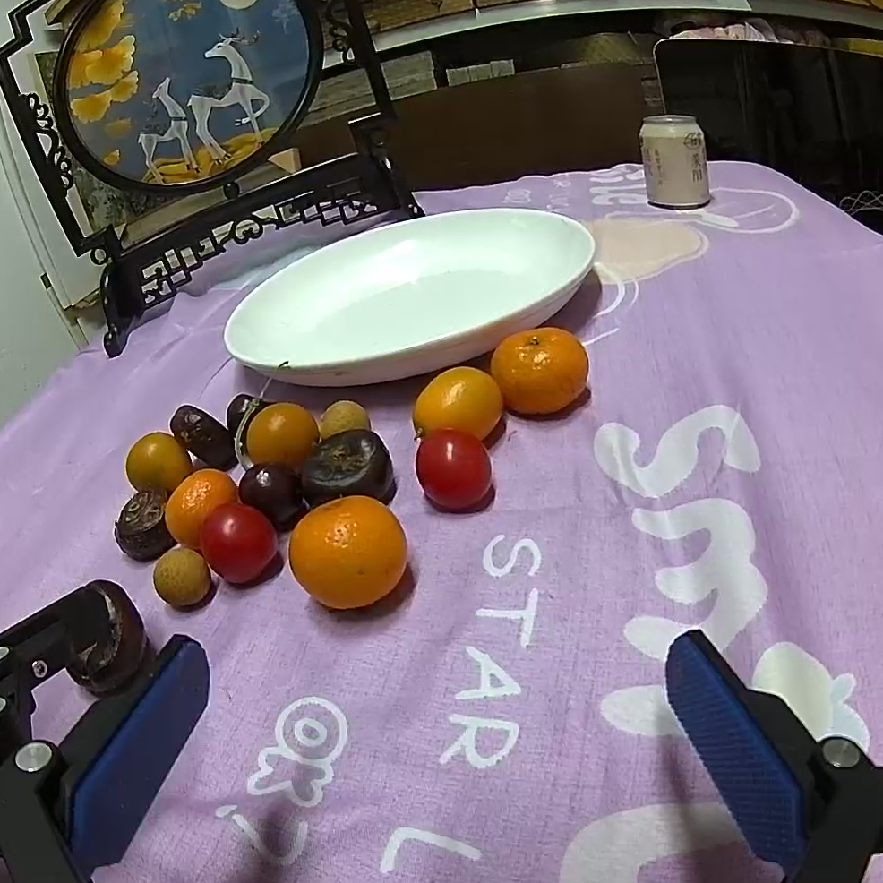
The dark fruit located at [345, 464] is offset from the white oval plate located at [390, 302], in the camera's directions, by 0 cm left, 12 cm down and 16 cm back.
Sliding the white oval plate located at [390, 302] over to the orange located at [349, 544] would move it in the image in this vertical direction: down.
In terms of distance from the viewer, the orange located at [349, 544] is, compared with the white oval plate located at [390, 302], closer.
